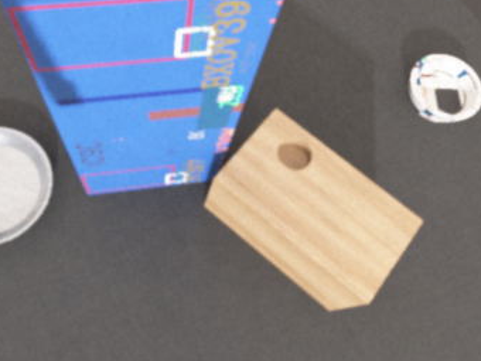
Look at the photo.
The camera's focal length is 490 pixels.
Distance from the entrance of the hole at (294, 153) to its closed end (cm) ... 1.0
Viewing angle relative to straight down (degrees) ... 20
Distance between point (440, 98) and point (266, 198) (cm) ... 19.0
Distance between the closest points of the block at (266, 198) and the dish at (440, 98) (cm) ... 10.0
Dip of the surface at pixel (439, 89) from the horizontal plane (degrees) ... 0
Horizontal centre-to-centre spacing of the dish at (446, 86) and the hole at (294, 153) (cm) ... 15.2
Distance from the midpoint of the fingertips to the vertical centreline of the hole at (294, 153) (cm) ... 12.9
